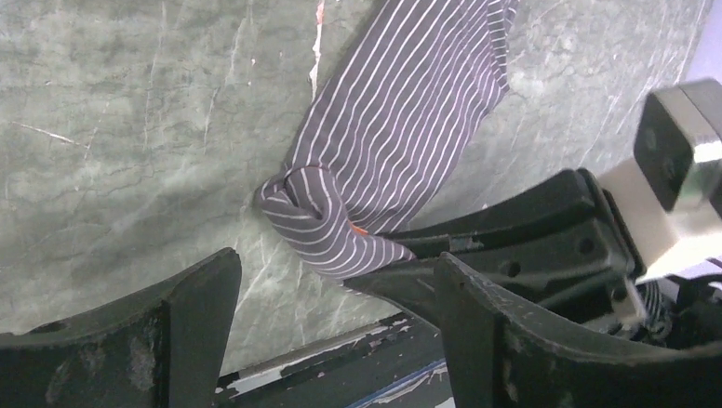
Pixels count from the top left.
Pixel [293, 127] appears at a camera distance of 19.2 cm.
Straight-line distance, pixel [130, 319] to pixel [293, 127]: 12.8 cm.
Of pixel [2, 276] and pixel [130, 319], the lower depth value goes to pixel [130, 319].
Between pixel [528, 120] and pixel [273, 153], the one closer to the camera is pixel [273, 153].
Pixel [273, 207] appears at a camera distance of 19.0 cm.
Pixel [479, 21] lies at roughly 24.9 cm from the camera.
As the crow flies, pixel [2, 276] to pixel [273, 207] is 10.2 cm.
